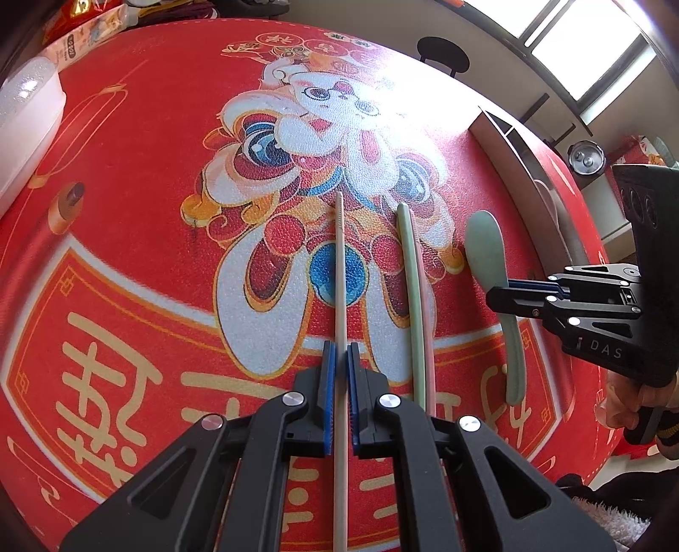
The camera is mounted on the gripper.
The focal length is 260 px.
Q1. Is the table mat @ <127, 178> in excess of 8 centimeters from the lens? Yes or no?
A1. Yes.

Q2. Less than 60 centimeters from the camera: is that where pixel <528, 128> is? Yes or no?
A2. No.

Q3. Give the depth of pixel <493, 361> relative to the camera. Answer in a sentence.
A3. The depth is 16.2 centimeters.

Q4. Can you tell how far pixel <382, 176> is from the camera? Tell me briefly.
A4. Estimated at 19.0 centimeters.

Q5. Please tell me the depth of pixel <511, 300> as seen from the camera. Tell me briefly.
A5. 14.5 centimeters, roughly.

Q6. How far are the table mat @ <127, 178> and pixel <342, 139> from each other? Tell me briefly.
A6. Straight line: 17.0 centimeters.

Q7. Tell me: pixel <342, 139> or pixel <324, 492>, which is nearer the camera? Answer in a sentence.
A7. I'd say pixel <324, 492>.

Q8. Tell me the distance from the camera to pixel <132, 300>. Tell me briefly.
A8. 10.7 centimeters or so.

